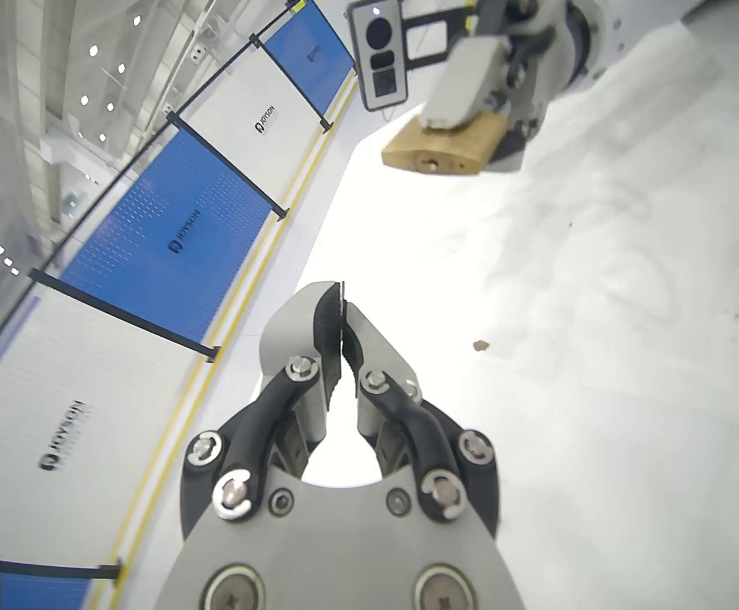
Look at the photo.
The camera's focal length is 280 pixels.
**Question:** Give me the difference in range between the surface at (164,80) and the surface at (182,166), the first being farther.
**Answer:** 1.51 m

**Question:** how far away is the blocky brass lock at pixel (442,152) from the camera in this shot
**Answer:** 0.10 m

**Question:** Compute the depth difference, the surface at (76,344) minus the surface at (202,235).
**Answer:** -0.60 m

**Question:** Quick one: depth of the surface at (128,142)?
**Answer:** 3.44 m

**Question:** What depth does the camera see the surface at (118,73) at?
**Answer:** 3.24 m

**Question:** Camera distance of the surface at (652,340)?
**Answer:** 0.18 m

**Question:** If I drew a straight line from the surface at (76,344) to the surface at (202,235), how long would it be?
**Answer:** 1.07 m

